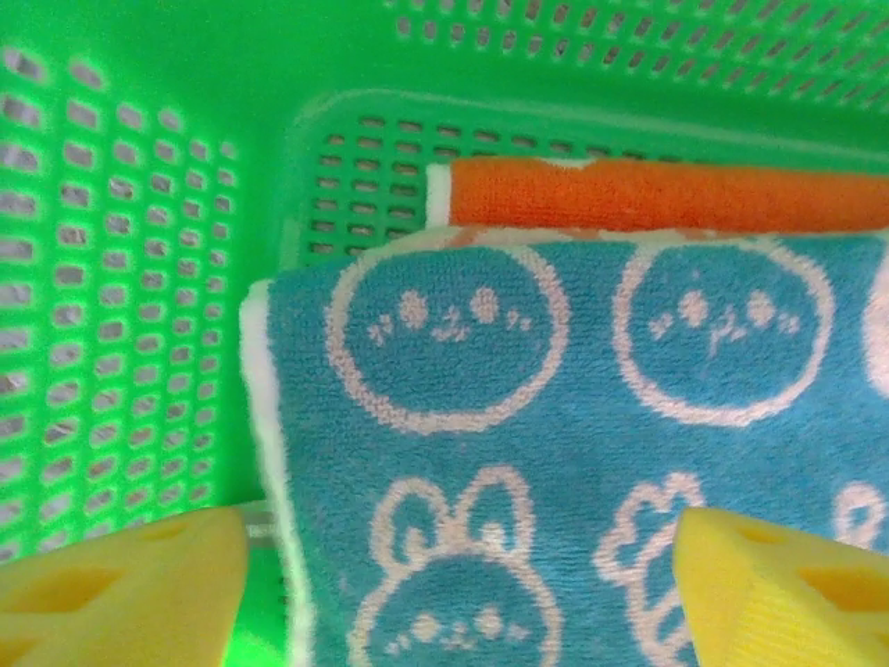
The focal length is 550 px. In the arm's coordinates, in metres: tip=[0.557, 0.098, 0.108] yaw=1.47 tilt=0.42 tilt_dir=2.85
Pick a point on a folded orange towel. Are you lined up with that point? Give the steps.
Folded orange towel: pixel (667, 195)
Where the gripper would land: (447, 483)
Error right in the image ≈ 0.065 m
Error up in the image ≈ 0.072 m
Image right, in the arm's axes = (cos(yaw), sin(yaw)) = (cos(1.47), sin(1.47)) = (0.101, 0.995)
Image up, in the arm's axes = (-sin(yaw), cos(yaw)) = (-0.995, 0.101)
Move = error right × image right + error up × image up = 0.065 × (0.101, 0.995) + 0.072 × (-0.995, 0.101) = (-0.065, 0.072) m
Goal = tip + move = (0.557, 0.098) + (-0.065, 0.072) = (0.492, 0.170) m
Distance to move = √((-0.065)² + 0.072²) = 0.097 m
Lined up (within 0.02 m)? 0.097 ≥ 0.02, so no
